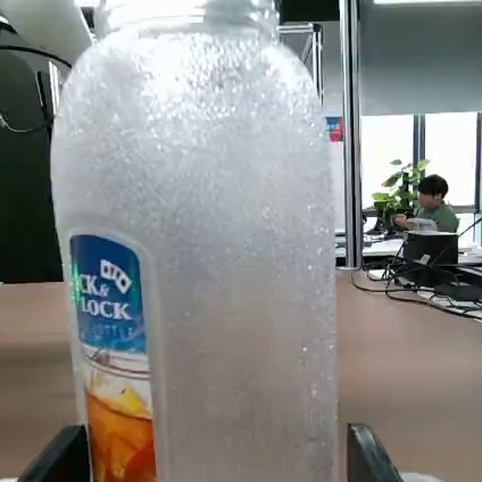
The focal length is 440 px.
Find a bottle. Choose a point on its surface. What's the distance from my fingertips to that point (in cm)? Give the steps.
Where the fingertips would meet: at (221, 429), depth ≈ 15.6 cm
Bottle: at (205, 274), depth ≈ 11.4 cm
Forward = object depth − fingertip depth = 11.4 − 15.6 = -4.2 cm
Right of the fingertips ≈ -0.2 cm
Down from the fingertips ≈ -5.5 cm
Total distance = √(forward² + right² + down²) = √((-4.2)² + (-0.2)² + (-5.5)²) = 6.9 cm
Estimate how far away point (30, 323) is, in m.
0.809
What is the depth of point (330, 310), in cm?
13.7
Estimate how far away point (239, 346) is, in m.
0.119
